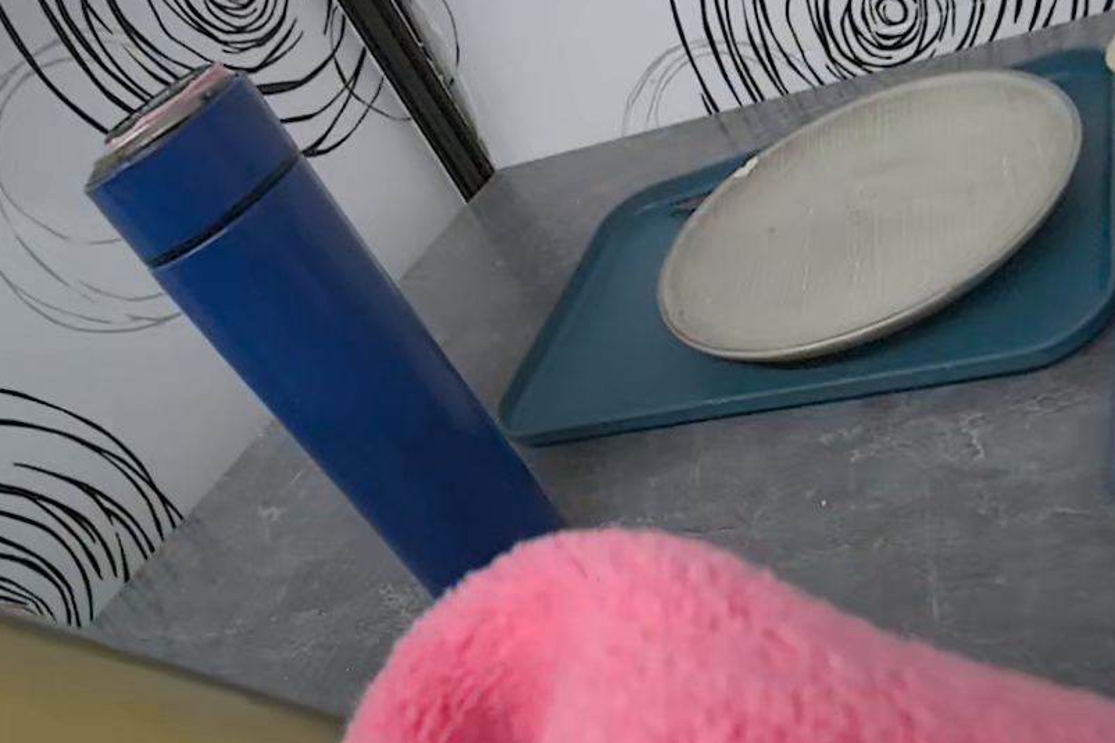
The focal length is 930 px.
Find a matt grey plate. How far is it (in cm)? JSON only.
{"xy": [900, 197], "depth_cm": 45.2}
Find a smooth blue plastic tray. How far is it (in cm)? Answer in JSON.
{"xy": [604, 377], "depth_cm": 49.1}
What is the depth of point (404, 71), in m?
0.855
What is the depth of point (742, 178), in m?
0.529
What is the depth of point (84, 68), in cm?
68.0
